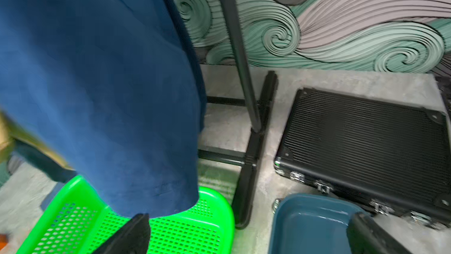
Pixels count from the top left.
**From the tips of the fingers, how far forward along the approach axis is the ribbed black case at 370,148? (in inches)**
9.9

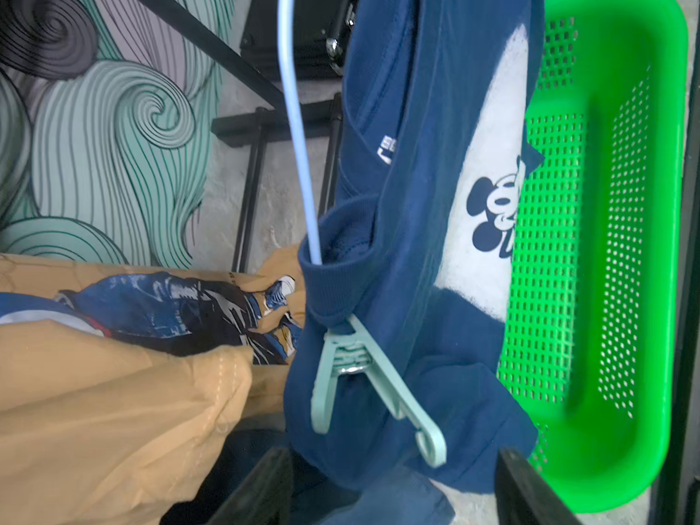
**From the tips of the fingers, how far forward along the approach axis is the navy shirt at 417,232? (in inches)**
3.0

